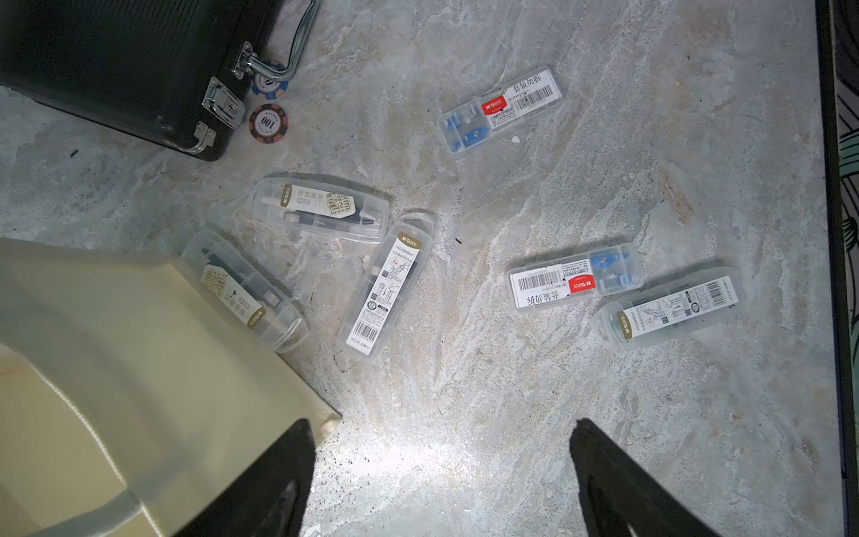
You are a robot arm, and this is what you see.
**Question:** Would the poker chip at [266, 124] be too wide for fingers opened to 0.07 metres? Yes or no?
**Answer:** no

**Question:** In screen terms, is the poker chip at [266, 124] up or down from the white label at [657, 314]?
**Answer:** up

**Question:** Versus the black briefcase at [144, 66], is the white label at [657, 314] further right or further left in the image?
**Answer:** right

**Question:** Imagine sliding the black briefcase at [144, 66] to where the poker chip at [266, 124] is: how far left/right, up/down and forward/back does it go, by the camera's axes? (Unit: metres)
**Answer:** 0.074 right; 0.021 down; 0.059 forward

